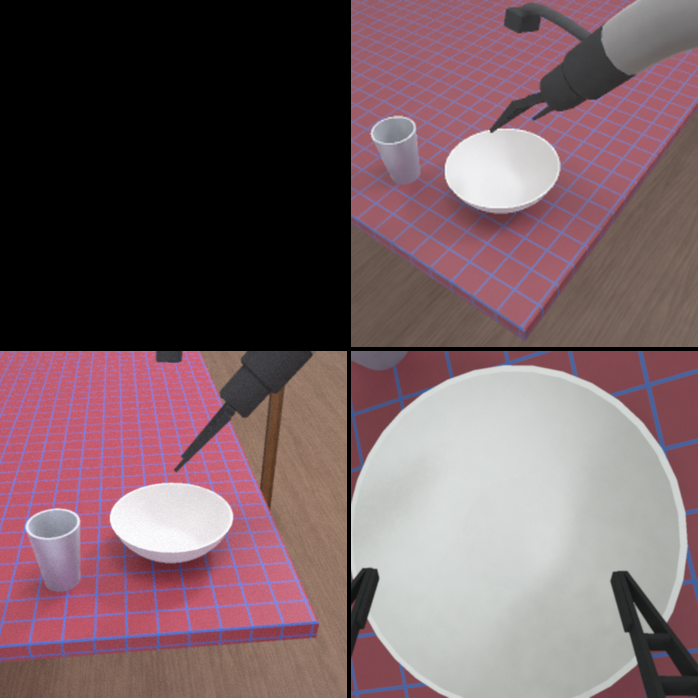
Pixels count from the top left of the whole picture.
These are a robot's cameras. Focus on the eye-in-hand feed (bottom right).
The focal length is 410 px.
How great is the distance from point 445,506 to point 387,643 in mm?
92

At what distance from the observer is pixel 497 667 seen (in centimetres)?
23.1

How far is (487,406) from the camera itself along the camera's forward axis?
231 mm

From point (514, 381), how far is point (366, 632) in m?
0.197

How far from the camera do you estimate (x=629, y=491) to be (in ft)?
0.735

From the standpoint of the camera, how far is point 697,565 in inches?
9.50

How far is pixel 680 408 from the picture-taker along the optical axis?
0.243 meters

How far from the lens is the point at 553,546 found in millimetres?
253

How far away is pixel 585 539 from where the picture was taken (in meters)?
0.248

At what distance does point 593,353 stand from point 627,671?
18.2cm

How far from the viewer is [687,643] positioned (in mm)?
242

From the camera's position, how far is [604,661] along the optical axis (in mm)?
209

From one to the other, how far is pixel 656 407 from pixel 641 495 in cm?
6.3

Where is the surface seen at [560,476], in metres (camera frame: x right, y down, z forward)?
(0.021, -0.029, 0.250)

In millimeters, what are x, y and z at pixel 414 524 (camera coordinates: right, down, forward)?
(-70, 0, 253)

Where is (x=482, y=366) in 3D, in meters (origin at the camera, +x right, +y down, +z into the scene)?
(-0.027, -0.103, 0.265)
